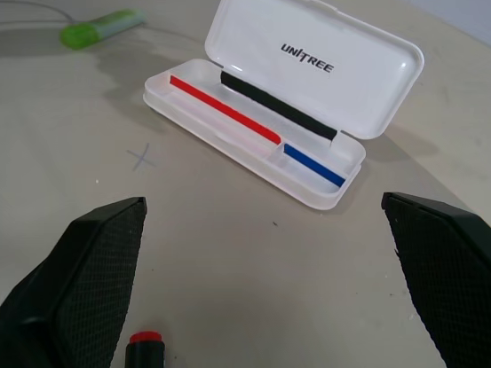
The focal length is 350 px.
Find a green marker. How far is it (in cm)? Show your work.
Pixel: (81, 35)
Edge pixels: (99, 17), (105, 38)
Size in pixels = sqrt((105 - 99)**2 + (38 - 17)**2) = 22 px
True size ~ 2.4 cm
Distance = focal length * true size / size in pixels = 350 * 2.4 / 22 = 38.2 cm
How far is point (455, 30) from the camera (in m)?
0.629
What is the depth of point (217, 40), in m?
0.359
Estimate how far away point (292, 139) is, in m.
0.326
